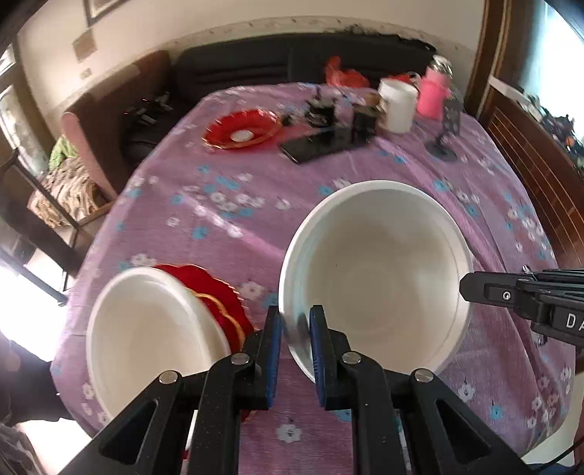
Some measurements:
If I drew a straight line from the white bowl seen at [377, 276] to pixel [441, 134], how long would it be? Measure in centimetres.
43.5
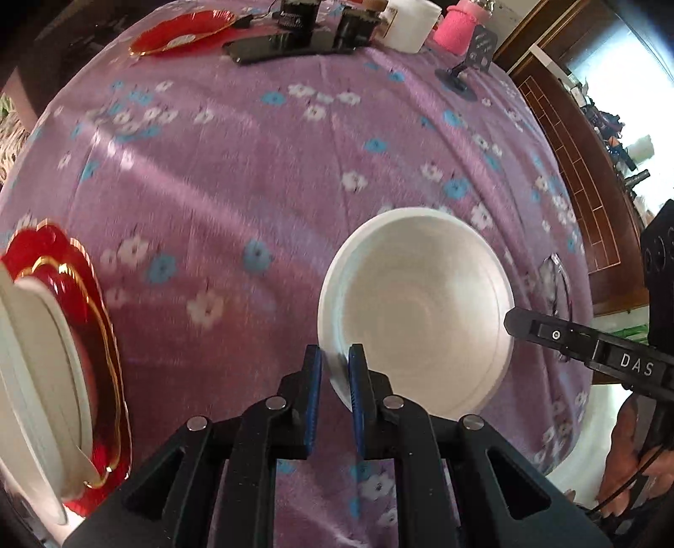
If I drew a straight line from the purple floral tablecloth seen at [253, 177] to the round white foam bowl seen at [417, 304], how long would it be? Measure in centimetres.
15.1
